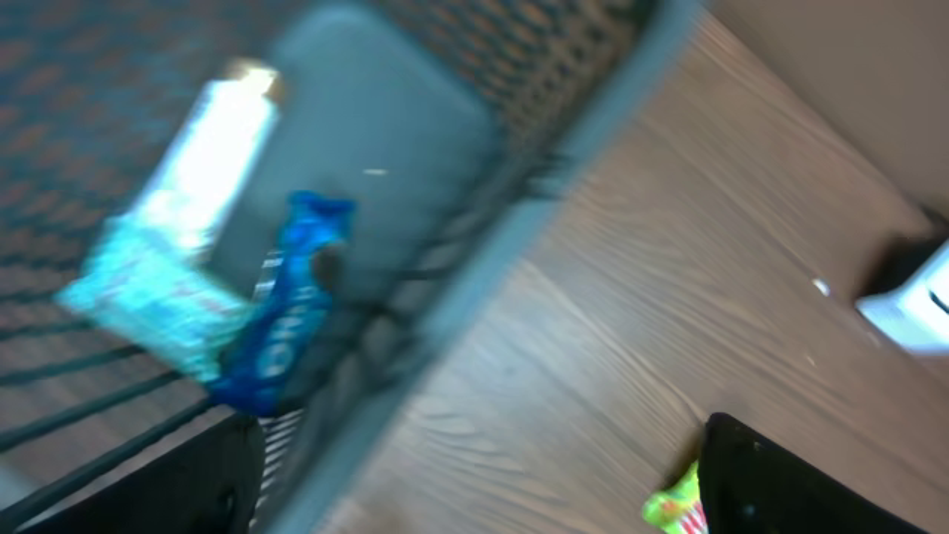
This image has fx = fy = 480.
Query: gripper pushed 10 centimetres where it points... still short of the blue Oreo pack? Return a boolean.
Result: true
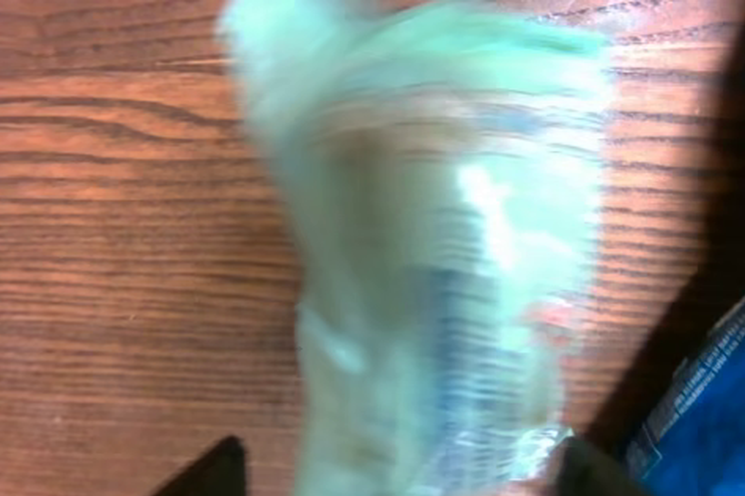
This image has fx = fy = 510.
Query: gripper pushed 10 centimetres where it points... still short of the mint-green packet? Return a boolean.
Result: false
